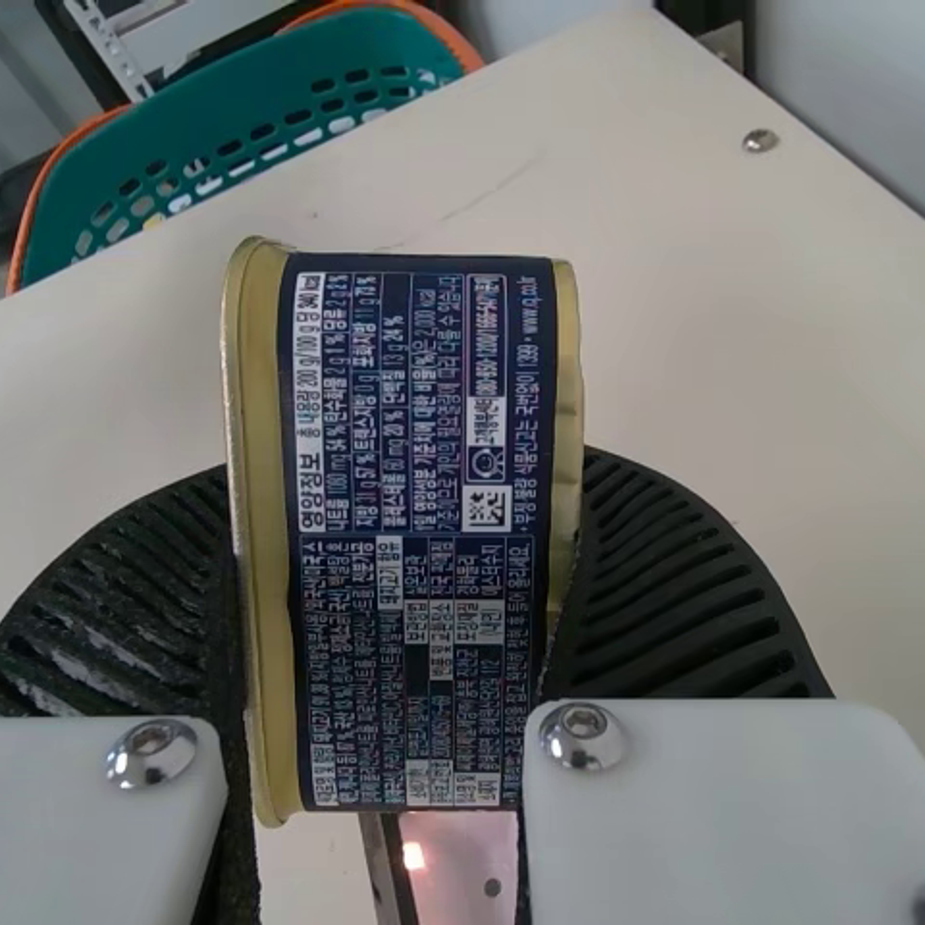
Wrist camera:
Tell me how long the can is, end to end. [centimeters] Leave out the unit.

7.7

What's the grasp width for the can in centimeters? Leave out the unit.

4.5

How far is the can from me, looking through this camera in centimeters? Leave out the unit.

9.6

